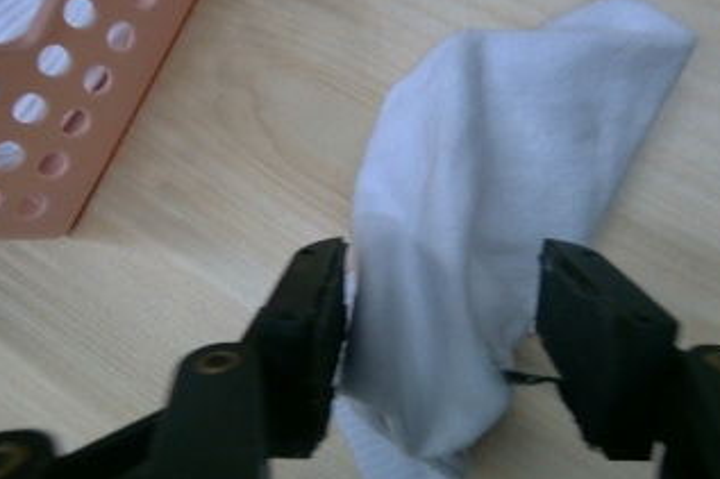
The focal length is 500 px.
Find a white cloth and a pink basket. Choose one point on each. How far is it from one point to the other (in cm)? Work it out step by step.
White cloth: at (518, 116), depth ≈ 12.0 cm
Pink basket: at (30, 101), depth ≈ 13.5 cm
Difference across the image ≈ 13.1 cm
Depth difference = 13.5 − 12.0 = 1.5 cm
Total distance = √(difference across the image² + depth difference²) = √(13.1² + 1.5²) = 13.2 cm
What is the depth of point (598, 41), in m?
0.108
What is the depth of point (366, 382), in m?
0.098
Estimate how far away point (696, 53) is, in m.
0.141
